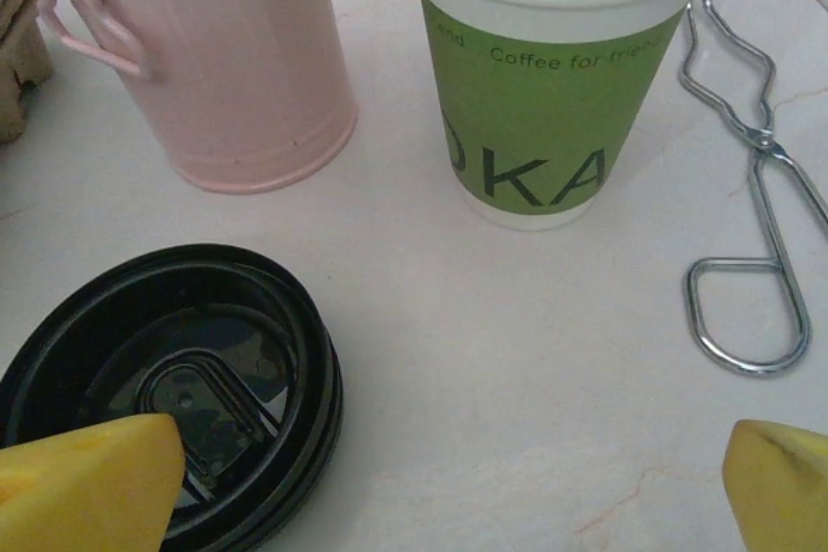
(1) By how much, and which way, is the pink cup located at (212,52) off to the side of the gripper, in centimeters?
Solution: Left: 8.1 cm
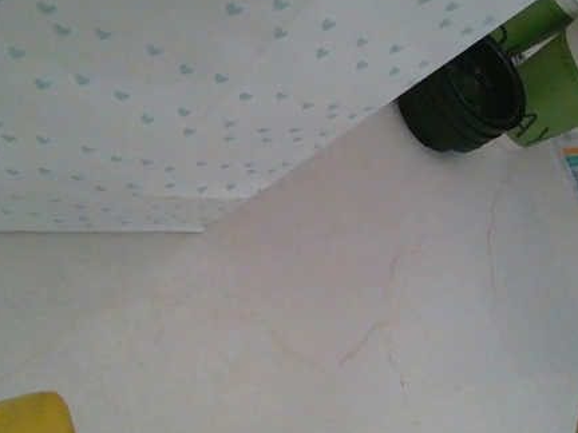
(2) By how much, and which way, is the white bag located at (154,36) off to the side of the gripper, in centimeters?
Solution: Left: 3.7 cm
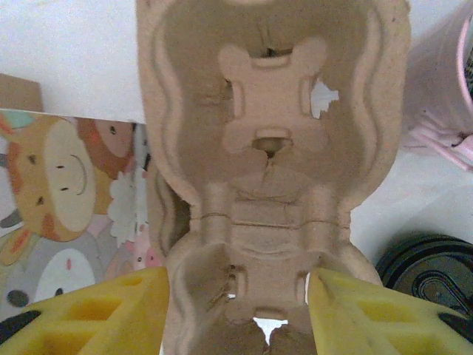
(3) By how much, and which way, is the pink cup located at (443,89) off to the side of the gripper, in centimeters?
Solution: Right: 9.3 cm
